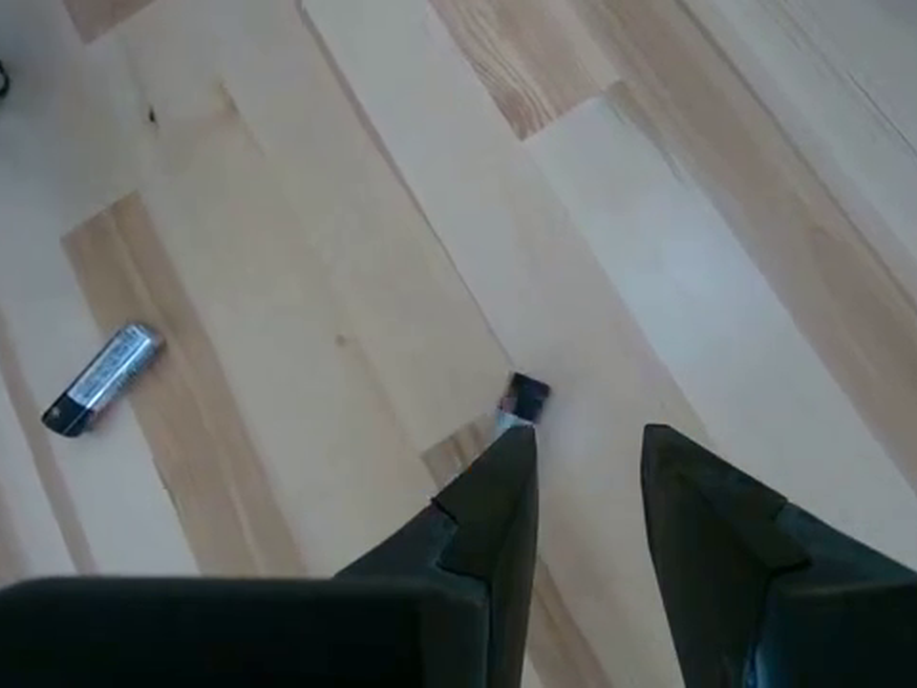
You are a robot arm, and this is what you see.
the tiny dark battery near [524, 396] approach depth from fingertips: 9.7 centimetres
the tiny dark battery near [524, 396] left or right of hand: left
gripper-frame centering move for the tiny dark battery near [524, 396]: 1.1 centimetres to the left and 3.3 centimetres down
